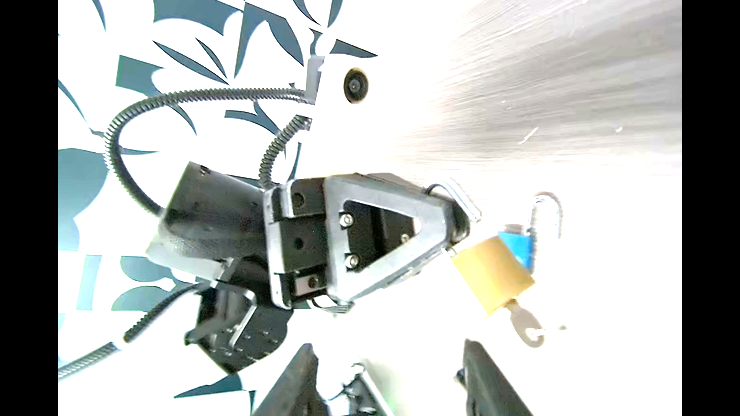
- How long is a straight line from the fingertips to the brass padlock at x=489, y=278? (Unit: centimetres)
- 6.0 cm
